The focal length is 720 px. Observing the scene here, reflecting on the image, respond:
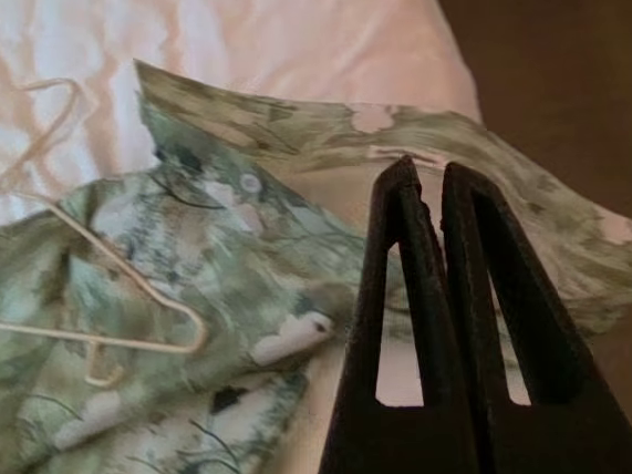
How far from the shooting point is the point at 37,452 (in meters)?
0.413

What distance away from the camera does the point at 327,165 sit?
46.4cm

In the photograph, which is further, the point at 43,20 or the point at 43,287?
the point at 43,20

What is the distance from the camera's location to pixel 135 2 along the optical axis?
0.636 meters

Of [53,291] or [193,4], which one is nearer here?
[53,291]

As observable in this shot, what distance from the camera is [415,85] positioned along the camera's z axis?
551 millimetres

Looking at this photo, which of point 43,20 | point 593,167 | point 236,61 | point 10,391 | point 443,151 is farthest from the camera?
point 593,167

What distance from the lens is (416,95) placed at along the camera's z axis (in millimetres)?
545

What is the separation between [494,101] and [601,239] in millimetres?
824

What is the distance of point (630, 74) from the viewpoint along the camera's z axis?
1.250m

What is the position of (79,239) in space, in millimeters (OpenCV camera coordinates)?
(-156, 1, 491)

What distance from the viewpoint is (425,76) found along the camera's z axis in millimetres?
558

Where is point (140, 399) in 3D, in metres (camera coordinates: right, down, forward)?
(-0.096, 0.089, 0.407)

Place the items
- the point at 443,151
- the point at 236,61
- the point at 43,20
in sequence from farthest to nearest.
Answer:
the point at 43,20
the point at 236,61
the point at 443,151

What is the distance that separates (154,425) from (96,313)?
0.263 ft

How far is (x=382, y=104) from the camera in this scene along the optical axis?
53.4 cm

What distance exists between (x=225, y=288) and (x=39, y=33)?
35.1 centimetres

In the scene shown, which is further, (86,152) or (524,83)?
(524,83)

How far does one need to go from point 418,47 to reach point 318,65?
0.088 metres

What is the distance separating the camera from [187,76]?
574 millimetres

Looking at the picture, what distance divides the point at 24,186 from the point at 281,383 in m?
0.262

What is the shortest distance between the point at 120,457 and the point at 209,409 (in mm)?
55

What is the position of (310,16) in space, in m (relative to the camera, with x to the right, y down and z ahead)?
(-0.003, -0.181, 0.581)
